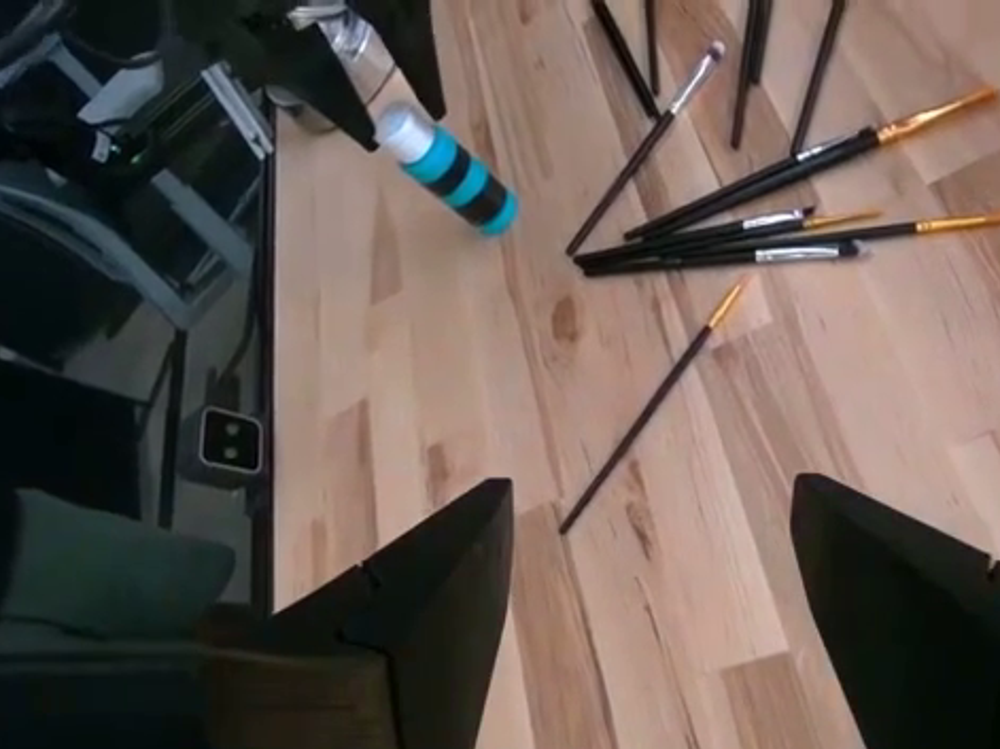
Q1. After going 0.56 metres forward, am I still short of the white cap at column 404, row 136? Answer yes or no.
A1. No

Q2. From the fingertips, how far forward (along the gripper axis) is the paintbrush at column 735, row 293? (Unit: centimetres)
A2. 24.9

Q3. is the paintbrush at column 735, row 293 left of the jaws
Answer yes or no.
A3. No

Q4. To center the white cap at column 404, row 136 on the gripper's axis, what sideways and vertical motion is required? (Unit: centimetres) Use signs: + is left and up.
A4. (12.0, 4.9)

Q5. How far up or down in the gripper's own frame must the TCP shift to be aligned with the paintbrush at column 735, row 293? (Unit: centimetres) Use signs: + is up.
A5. -2.6

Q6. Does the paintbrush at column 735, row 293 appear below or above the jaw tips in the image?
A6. Above

